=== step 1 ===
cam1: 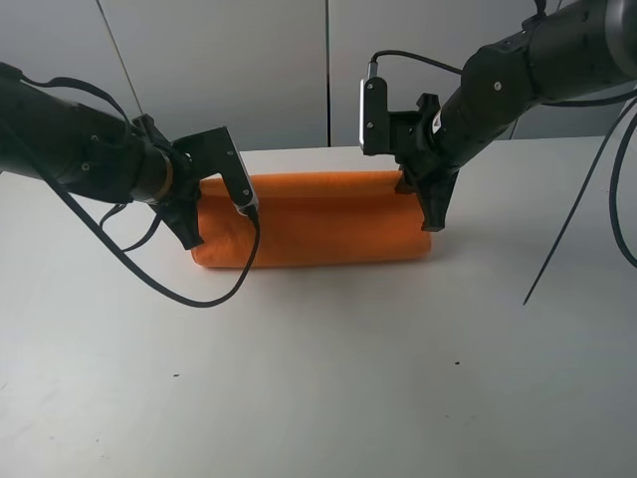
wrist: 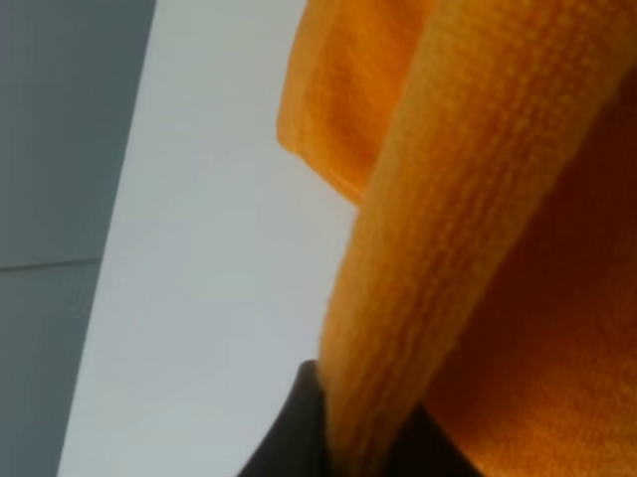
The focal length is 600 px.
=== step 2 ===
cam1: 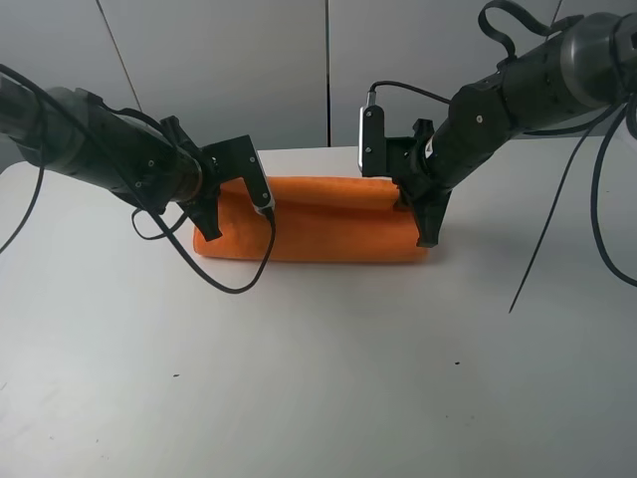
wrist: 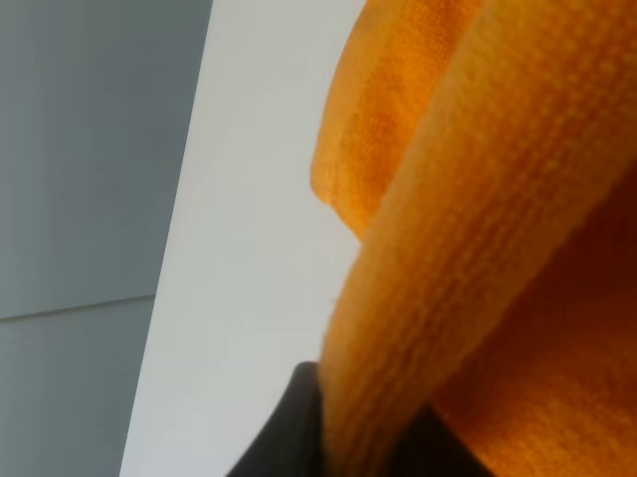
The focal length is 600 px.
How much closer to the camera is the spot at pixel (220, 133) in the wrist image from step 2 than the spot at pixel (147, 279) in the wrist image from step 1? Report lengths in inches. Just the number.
2.6

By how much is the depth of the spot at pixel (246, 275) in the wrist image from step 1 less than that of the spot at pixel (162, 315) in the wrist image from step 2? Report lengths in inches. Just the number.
1.7

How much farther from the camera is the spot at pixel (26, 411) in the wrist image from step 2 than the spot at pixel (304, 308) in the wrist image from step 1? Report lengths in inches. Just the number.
9.1

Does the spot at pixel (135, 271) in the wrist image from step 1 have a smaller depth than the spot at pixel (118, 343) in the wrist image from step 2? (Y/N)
Y

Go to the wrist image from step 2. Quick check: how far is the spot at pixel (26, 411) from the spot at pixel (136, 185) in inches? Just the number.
8.1

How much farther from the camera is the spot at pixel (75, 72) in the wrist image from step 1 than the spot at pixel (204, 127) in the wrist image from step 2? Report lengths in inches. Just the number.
6.4

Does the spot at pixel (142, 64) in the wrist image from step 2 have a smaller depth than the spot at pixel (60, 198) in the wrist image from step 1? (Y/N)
Y

